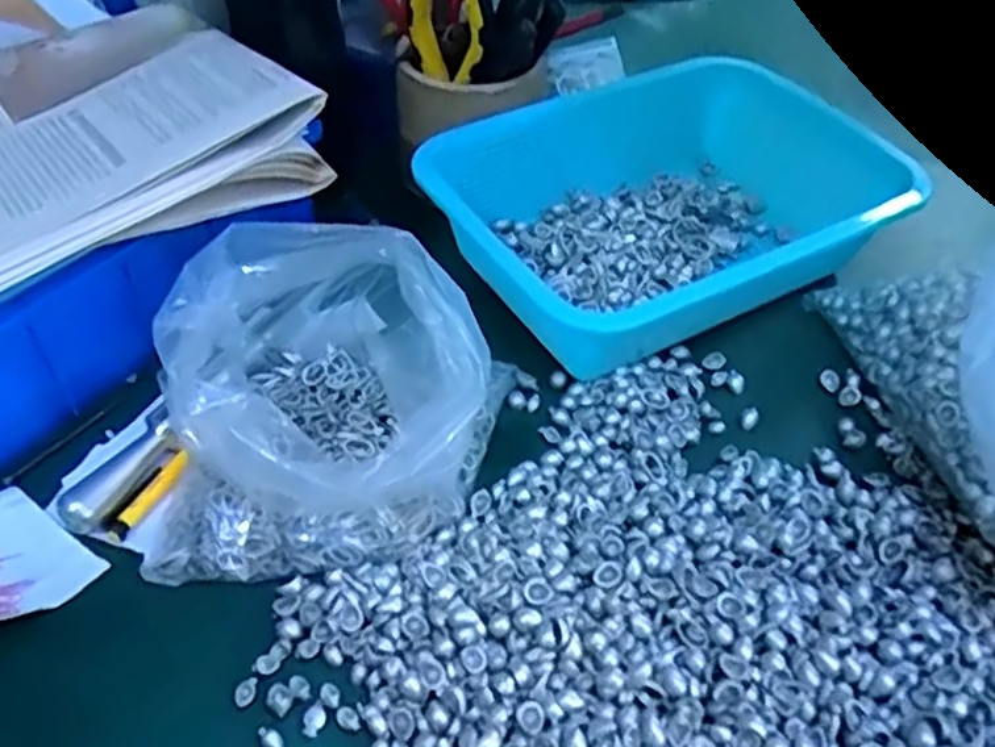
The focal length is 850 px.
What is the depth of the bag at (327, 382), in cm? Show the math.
Edge pixels: (160, 384), (513, 384)
True span parallel to the image plane ≈ 16.9 cm
Span in the image = 513 - 160 = 353 px
Depth = focal length * true span / span in the image = 850 * 16.9 / 353 = 40.7 cm
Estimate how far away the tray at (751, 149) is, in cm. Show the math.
Edge pixels: (480, 278), (856, 119)
True span parallel to the image plane ≈ 25.1 cm
Span in the image = sqrt((856 - 480)^2 + (278 - 119)^2) = 408 px
Depth = focal length * true span / span in the image = 850 * 25.1 / 408 = 52.3 cm
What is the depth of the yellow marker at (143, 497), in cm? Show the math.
Edge pixels: (188, 455), (109, 540)
True span parallel to the image plane ≈ 5.6 cm
Span in the image = sqrt((188 - 109)^2 + (540 - 455)^2) = 116 px
Depth = focal length * true span / span in the image = 850 * 5.6 / 116 = 41.0 cm
